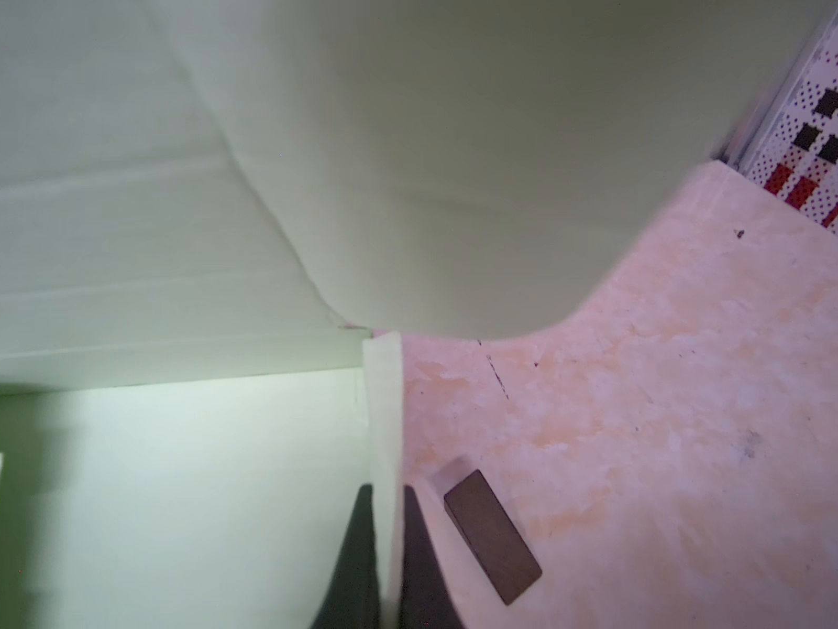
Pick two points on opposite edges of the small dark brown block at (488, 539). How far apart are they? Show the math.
Physical size ≈ 3.0 cm
Edge pixels: (471, 550), (513, 524)
Apparent size = √((513 − 471)² + (550 − 524)²) = 49 px
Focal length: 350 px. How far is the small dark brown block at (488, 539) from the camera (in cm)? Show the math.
Depth = focal length × physical size / apparent size = 350 × 3.0 / 49 = 21.4 cm
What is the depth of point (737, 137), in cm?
44.7
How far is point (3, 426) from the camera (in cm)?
12.9
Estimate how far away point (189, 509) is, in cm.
10.8
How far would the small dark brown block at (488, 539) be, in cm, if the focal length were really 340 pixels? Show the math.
Depth = focal length × physical size / apparent size = 340 × 3.0 / 49 = 20.8 cm
